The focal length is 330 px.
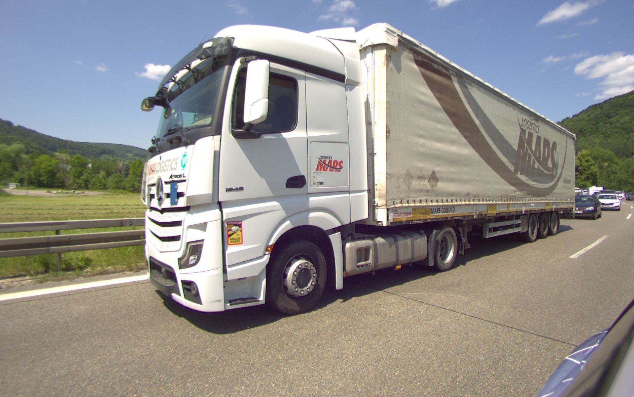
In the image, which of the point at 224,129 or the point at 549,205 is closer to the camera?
the point at 224,129

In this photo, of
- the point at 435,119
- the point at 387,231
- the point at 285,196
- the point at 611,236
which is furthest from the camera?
the point at 611,236

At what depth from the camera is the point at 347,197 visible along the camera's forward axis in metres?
4.72

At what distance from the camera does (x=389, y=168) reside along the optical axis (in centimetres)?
523

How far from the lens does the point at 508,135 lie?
8.65m

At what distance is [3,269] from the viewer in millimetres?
6006

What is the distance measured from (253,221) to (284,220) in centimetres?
42

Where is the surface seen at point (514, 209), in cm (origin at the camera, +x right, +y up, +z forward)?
(546, -38, 889)

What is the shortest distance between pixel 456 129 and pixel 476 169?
1223 mm

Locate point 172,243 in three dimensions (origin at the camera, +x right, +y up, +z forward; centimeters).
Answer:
(-189, -63, 440)

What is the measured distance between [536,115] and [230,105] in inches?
403

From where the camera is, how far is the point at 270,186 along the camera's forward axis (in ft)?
12.7

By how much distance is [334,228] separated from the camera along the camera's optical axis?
4530 mm

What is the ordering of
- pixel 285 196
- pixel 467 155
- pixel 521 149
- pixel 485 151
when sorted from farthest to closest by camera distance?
pixel 521 149 > pixel 485 151 > pixel 467 155 > pixel 285 196

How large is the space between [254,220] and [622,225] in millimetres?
18485

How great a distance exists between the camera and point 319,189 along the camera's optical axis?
435 centimetres

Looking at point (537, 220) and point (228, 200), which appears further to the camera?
point (537, 220)

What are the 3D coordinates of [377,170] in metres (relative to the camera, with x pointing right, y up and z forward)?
(1.05, 0.38, 5.31)

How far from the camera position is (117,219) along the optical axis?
263 inches

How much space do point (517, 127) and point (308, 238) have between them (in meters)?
7.41

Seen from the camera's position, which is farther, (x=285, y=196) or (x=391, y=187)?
(x=391, y=187)

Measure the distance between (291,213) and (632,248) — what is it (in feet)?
33.6

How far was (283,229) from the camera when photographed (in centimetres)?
397
